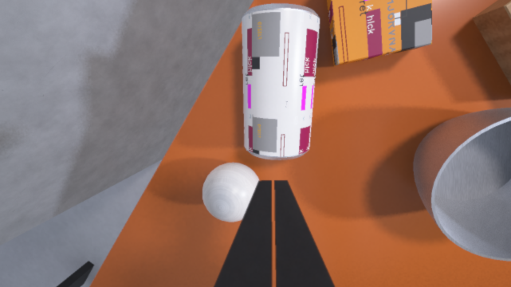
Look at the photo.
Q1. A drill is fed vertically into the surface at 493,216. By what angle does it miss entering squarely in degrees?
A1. 75 deg

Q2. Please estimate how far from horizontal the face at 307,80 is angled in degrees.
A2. 56 deg

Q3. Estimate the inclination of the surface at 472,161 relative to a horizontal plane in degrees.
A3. 0 deg

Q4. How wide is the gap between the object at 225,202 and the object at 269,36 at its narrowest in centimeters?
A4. 2.5 centimeters

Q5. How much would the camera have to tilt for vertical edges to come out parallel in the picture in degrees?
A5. 67 deg

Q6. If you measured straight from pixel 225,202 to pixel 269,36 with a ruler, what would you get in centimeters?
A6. 15.5 centimeters

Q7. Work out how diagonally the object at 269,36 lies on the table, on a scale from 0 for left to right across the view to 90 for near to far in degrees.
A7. 90 deg

